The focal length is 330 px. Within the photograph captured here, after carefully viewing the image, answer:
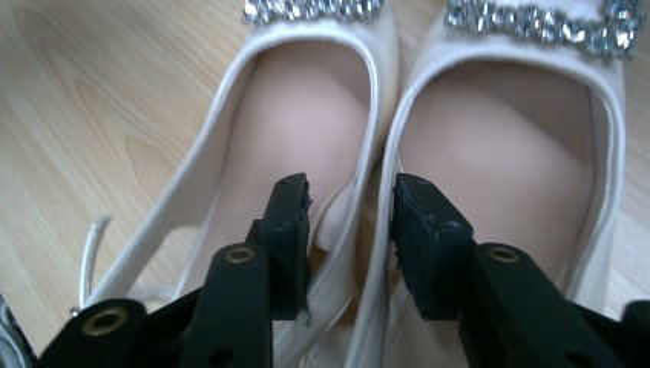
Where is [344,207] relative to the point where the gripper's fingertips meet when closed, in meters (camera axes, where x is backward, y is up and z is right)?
(-0.027, -0.003, -0.001)

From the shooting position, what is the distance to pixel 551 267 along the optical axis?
0.420ft

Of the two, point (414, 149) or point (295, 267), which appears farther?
point (414, 149)

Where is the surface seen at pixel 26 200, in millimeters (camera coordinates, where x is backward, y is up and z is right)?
(-208, -10, -187)

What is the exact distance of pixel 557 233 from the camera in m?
0.130

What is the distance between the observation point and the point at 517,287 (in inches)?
2.31

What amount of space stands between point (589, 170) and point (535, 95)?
0.037 metres

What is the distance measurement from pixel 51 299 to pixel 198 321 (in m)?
0.203

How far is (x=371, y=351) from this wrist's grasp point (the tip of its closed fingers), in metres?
0.052

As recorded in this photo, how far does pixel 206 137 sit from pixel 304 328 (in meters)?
0.107

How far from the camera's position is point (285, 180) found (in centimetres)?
10.2

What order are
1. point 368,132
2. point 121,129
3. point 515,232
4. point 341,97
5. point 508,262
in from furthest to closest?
point 121,129 > point 341,97 > point 515,232 > point 368,132 > point 508,262

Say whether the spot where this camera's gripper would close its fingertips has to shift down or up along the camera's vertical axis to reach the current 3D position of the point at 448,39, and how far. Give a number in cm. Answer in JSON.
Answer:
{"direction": "up", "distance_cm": 4.7}

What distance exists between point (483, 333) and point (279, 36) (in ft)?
0.357

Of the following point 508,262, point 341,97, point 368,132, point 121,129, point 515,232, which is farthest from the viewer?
point 121,129

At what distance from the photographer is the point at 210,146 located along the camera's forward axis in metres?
0.164

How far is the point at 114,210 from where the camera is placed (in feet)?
0.619

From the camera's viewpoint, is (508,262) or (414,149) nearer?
(508,262)

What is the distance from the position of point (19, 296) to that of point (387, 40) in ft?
0.823

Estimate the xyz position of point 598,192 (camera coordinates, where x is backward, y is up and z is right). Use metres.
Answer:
(-0.125, -0.003, 0.104)

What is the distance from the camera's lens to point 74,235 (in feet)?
0.637

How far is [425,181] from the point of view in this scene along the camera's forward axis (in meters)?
0.095

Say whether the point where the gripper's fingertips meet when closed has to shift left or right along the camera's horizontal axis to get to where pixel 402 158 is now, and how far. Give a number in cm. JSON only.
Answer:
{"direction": "right", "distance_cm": 2.6}

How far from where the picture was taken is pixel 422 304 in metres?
0.078

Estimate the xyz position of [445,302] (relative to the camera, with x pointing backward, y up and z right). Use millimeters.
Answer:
(-75, -27, 27)

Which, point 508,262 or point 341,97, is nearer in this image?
point 508,262
